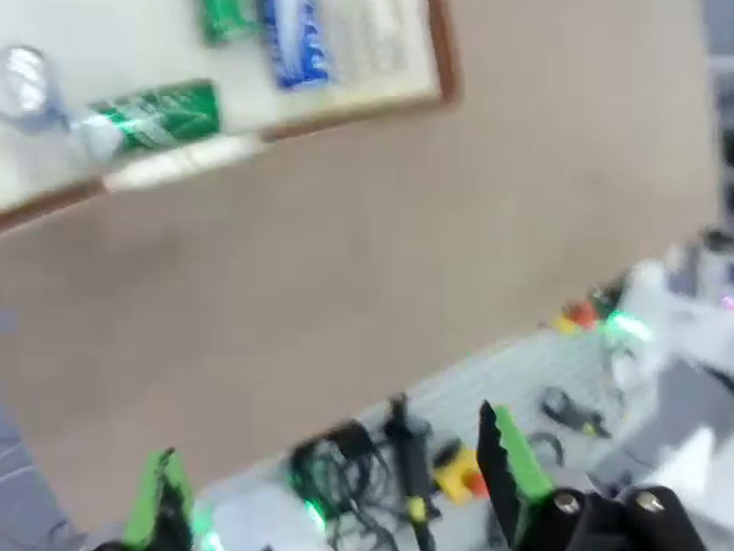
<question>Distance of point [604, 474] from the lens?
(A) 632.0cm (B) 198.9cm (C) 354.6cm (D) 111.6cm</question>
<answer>D</answer>
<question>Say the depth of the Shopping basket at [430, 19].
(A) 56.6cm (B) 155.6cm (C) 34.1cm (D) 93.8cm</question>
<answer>C</answer>
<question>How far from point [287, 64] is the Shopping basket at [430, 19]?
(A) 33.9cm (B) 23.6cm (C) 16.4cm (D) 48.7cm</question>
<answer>C</answer>
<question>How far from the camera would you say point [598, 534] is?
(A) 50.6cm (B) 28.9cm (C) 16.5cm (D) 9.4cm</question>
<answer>D</answer>
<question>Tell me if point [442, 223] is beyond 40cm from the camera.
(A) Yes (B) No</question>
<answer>A</answer>
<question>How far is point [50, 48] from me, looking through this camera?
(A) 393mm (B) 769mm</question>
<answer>A</answer>
